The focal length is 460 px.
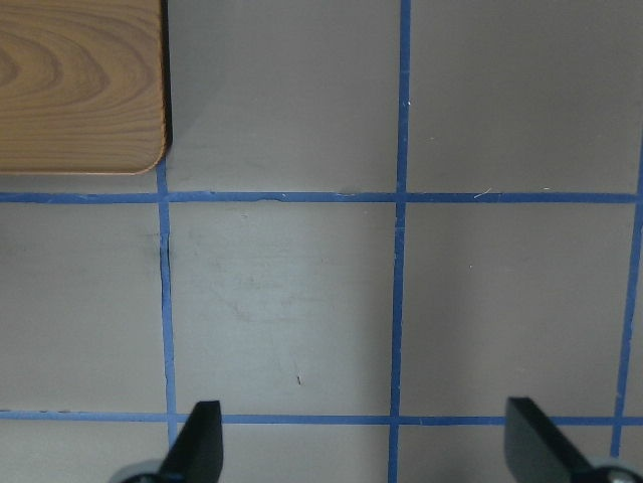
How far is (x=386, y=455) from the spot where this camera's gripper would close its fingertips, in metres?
0.39

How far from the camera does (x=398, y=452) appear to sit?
1.664ft

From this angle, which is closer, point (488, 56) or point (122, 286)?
point (488, 56)

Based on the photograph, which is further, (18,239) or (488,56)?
(18,239)

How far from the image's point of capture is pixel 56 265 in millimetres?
485

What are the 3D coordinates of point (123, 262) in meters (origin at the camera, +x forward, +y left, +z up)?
(0.483, 0.211, -0.022)

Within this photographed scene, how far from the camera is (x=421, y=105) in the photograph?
45.7cm

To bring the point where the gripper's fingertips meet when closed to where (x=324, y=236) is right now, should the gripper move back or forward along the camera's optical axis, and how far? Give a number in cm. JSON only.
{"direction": "forward", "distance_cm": 31.6}

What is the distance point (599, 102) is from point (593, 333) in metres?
0.24

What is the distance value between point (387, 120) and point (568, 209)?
20.4 cm

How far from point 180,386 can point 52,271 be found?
0.18 metres

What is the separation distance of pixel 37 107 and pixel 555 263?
54.4cm

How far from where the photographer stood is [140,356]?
1.630ft

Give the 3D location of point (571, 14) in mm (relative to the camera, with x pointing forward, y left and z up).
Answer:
(444, -235, 217)

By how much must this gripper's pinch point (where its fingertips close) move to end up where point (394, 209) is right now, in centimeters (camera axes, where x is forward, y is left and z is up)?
(31.1, -5.8, 9.0)

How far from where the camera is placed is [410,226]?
0.47m

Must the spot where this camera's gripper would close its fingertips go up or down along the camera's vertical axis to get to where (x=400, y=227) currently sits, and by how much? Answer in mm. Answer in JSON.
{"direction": "up", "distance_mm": 71}

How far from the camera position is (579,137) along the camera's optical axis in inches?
18.08

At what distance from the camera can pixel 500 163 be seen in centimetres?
46.4

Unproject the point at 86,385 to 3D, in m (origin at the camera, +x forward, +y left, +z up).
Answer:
(0.502, 0.259, -0.157)

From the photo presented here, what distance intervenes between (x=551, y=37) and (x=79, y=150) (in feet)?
1.56

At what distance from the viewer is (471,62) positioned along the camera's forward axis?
17.77 inches

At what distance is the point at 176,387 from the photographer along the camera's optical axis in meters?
0.50

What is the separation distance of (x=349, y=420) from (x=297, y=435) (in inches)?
2.30
